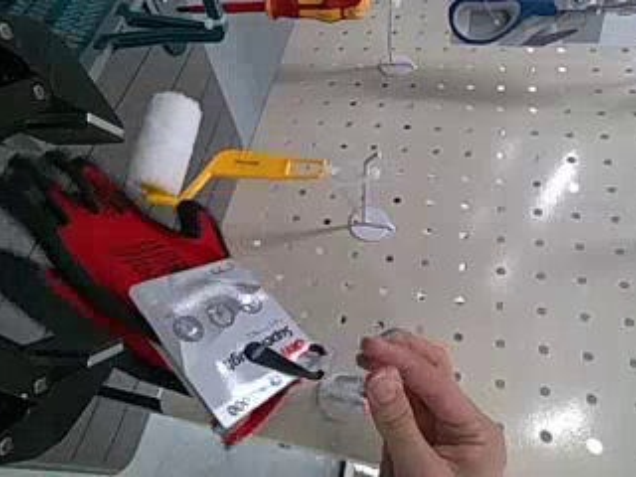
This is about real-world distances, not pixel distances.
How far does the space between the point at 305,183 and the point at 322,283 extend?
0.10 metres

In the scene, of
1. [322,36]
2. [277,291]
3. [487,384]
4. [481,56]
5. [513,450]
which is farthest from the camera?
[322,36]

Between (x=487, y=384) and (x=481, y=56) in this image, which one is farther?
(x=481, y=56)

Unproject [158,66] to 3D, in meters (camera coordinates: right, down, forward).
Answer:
(-0.277, -0.299, 0.739)

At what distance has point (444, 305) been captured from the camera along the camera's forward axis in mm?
331

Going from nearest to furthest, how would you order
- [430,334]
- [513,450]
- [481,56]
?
[513,450] → [430,334] → [481,56]

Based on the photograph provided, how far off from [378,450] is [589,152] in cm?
30.9

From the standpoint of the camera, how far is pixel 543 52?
0.45 metres

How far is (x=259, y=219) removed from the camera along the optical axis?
0.39 m

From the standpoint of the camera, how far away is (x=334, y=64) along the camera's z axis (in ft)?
1.59

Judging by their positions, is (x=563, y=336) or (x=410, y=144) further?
(x=410, y=144)

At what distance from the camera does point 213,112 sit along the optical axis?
36.44 inches

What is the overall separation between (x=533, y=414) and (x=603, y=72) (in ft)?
1.11

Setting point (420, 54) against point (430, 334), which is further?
point (420, 54)

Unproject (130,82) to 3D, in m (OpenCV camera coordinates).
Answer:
(-0.295, -0.246, 0.669)

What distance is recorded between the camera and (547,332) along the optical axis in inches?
12.24

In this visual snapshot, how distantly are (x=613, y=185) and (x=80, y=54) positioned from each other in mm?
477

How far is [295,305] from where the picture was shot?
0.35 m

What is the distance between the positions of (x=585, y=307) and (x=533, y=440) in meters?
0.10

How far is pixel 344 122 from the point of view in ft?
1.44

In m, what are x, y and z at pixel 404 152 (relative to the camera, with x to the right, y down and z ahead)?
(0.082, -0.083, 0.413)

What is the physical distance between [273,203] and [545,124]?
263mm

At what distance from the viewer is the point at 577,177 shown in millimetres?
370
